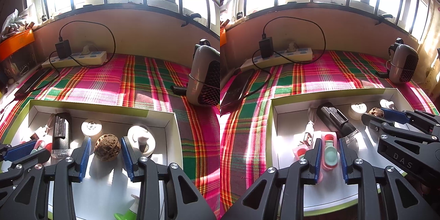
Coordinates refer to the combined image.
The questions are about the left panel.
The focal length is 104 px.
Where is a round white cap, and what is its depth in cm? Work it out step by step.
Position in the image: (91, 127)
Opposite edges: (81, 127), (102, 128)
Span in pixels = √((102 − 81)² + (128 − 127)²) = 21 px
Physical span ≈ 2.7 cm
Distance from the camera = focal length × physical span ÷ span in pixels = 104 × 2.7 ÷ 21 = 13.4 cm
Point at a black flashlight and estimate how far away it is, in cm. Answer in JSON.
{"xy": [61, 133], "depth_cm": 12.4}
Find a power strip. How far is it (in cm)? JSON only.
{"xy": [78, 58], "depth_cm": 29.7}
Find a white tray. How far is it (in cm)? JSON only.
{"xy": [173, 135], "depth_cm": 10.8}
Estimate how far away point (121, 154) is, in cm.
12.3
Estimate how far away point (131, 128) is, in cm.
12.1
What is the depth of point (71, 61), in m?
0.30
